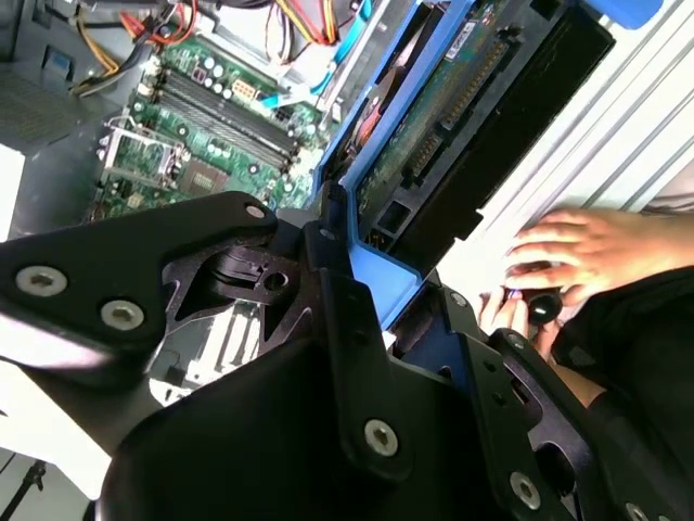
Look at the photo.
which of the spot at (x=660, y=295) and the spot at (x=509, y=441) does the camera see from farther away The spot at (x=660, y=295).
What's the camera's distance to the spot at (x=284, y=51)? About 366 mm.
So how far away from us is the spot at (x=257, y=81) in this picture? About 389 mm.
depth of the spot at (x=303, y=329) About 95 mm.
